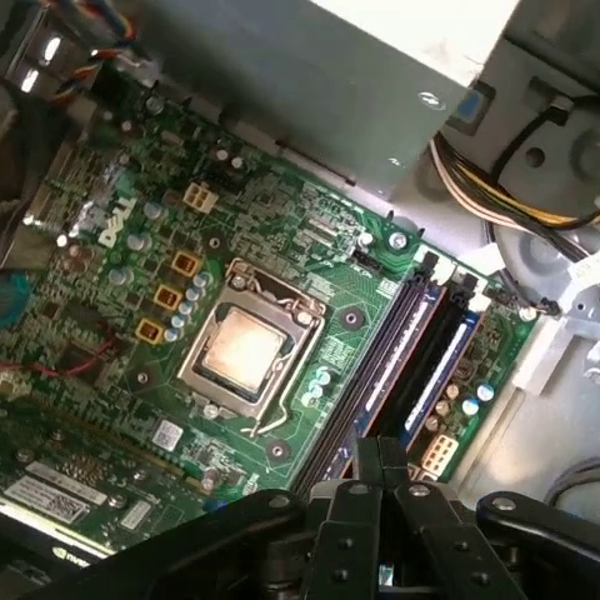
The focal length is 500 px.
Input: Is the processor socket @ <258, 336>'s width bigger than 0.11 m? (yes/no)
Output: No.
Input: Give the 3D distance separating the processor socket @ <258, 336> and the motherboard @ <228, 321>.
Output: Approx. 0.016 m.
